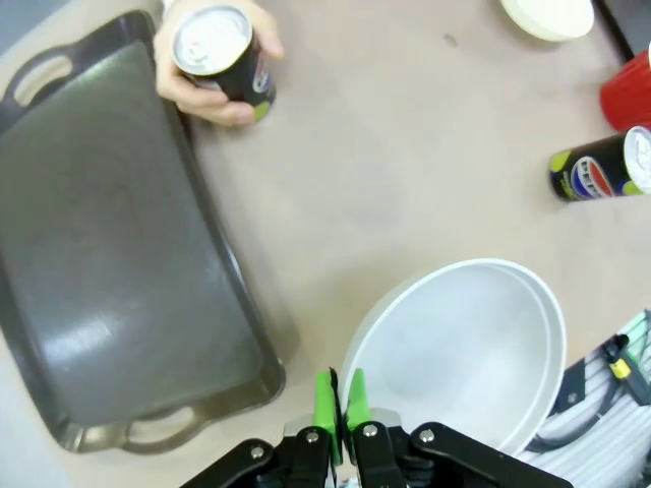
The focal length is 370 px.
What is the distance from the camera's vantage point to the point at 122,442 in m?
0.300

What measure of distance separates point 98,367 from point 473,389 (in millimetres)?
307

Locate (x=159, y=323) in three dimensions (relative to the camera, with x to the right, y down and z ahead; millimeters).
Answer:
(-135, 61, 291)

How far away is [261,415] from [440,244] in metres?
0.227

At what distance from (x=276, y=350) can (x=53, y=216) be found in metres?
0.234

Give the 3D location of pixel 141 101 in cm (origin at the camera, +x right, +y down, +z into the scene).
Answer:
(-15.0, -12.9, 27.3)

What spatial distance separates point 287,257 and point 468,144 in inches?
7.76

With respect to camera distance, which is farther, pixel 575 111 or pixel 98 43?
pixel 575 111

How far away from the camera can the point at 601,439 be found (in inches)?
20.20

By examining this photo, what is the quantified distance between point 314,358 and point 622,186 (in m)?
0.301

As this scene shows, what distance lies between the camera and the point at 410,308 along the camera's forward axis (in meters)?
0.151

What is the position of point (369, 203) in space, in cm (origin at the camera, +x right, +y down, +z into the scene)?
(4.4, -4.1, 31.0)

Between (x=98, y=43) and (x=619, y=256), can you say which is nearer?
(x=98, y=43)

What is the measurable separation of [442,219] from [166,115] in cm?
25.8

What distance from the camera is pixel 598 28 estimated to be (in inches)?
12.68

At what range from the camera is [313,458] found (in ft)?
0.281

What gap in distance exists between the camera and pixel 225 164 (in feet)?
0.954

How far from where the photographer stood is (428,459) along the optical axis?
0.277 ft

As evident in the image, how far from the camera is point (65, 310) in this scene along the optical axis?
280 millimetres

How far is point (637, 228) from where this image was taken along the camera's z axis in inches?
14.03
